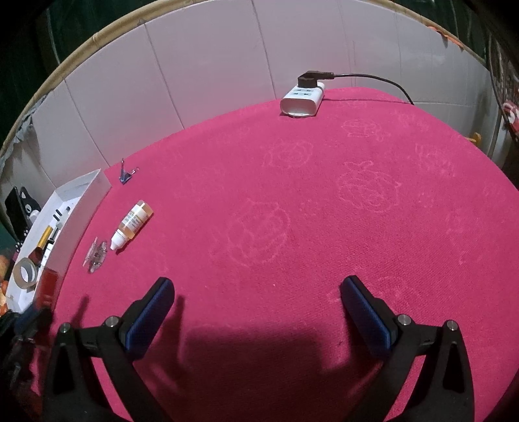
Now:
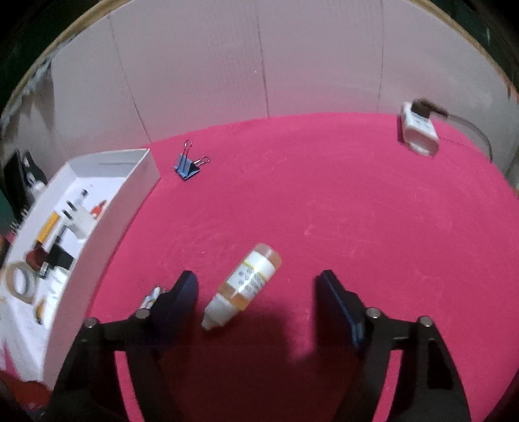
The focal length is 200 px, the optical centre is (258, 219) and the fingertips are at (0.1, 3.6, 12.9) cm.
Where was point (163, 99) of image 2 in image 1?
[111, 132]
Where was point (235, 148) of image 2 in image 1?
[155, 157]
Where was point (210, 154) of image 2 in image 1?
[140, 164]
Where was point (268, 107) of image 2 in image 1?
[181, 122]
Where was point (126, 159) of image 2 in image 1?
[90, 179]
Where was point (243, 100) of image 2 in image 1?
[164, 120]
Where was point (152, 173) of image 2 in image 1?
[105, 184]
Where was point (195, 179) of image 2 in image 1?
[129, 183]
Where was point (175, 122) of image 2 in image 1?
[122, 147]
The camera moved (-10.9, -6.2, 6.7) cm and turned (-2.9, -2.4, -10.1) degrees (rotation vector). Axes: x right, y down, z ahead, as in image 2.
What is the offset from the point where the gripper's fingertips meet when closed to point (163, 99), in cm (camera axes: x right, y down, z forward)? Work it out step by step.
In image 1: (111, 132)
Lens distortion: too large to triangulate
Depth ≈ 22.6 cm
Right of the camera ≈ -13.6 cm
Down from the camera ≈ -17.3 cm
Offset = (right, down, depth) - fingertips = (-13.6, -17.3, 22.6) - (0.1, 3.6, 12.9) = (-13.7, -20.9, 9.7) cm
Is that point where the fingertips would close? no
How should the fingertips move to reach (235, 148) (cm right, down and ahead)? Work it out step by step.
In image 1: (155, 157)
Lens distortion: too large to triangulate
Depth ≈ 22.2 cm
Right of the camera ≈ -2.7 cm
Down from the camera ≈ -8.2 cm
Offset = (right, down, depth) - fingertips = (-2.7, -8.2, 22.2) - (0.1, 3.6, 12.9) = (-2.8, -11.8, 9.3) cm
Is that point where the fingertips would close? no
